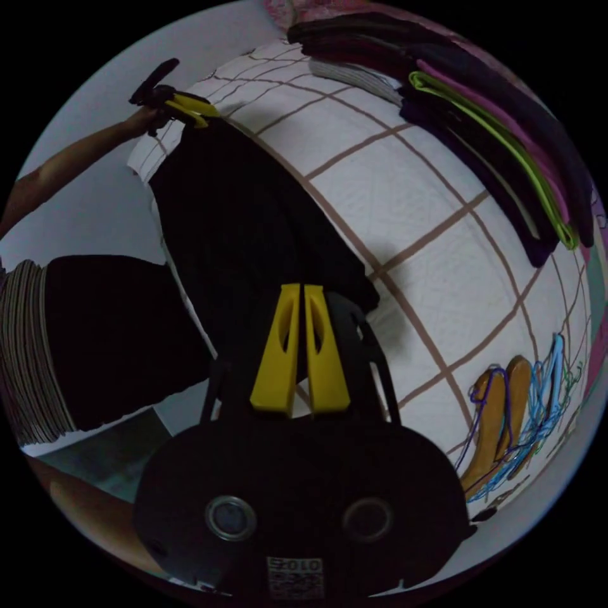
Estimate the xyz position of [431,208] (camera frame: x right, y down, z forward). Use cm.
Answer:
(27.7, -22.0, 28.4)

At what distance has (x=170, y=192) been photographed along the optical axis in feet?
1.38

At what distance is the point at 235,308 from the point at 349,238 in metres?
0.29

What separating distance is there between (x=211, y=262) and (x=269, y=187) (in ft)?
0.76

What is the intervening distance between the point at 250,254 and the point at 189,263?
0.662 ft

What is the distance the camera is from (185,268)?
16.42 inches

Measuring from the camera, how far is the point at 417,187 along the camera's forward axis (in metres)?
0.29

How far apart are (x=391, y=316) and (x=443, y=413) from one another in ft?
0.94

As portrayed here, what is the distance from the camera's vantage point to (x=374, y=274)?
0.33 m

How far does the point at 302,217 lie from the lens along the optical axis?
33.5 cm

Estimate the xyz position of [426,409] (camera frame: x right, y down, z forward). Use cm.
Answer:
(28.3, 22.9, 30.9)

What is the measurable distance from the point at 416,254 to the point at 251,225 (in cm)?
36.2

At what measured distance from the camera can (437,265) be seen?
29.1 centimetres

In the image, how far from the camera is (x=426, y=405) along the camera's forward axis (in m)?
0.31

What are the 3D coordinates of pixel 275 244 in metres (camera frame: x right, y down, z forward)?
(-0.059, -0.137, 0.350)

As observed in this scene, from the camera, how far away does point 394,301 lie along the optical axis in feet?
1.05

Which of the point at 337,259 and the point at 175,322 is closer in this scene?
the point at 337,259

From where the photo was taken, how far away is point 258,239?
1.186 feet

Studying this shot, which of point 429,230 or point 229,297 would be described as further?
point 229,297

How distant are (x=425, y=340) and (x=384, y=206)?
0.29m

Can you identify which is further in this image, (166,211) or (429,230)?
(166,211)
